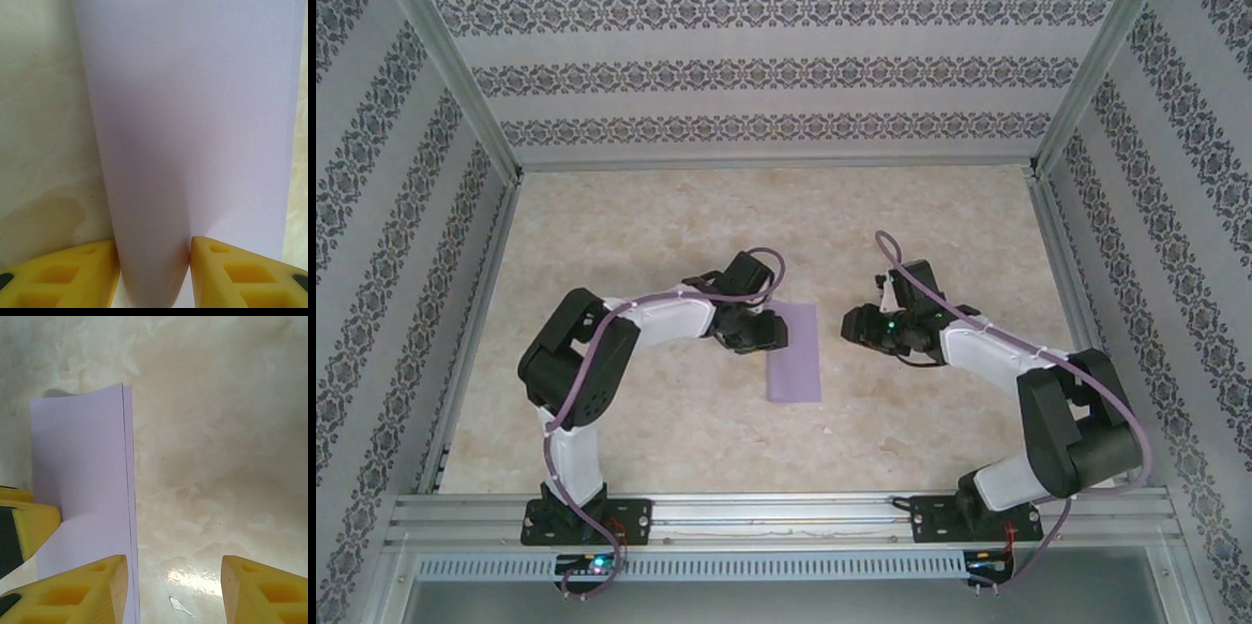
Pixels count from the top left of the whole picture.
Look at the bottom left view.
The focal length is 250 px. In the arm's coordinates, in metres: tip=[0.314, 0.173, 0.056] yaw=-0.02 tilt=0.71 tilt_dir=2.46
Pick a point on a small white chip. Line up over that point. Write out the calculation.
Small white chip: at (179, 606)
Spot straight below the gripper: (223, 537)
Error right in the picture ~ -0.027 m
Error up in the picture ~ -0.047 m
Picture right, in the arm's axes = (cos(yaw), sin(yaw)) = (cos(-0.02), sin(-0.02)) = (1.000, -0.020)
Picture up, in the arm's axes = (-sin(yaw), cos(yaw)) = (0.020, 1.000)
Move = error right * picture right + error up * picture up = -0.027 * (1.000, -0.020) + (-0.047) * (0.020, 1.000) = (-0.028, -0.046) m
Target = tip + move = (0.314, 0.173) + (-0.028, -0.046) = (0.286, 0.127) m
Distance to move = sqrt((-0.028)**2 + (-0.046)**2) = 0.054 m
Lined up before moving (within 0.02 m)? 0.054 >= 0.02, so no
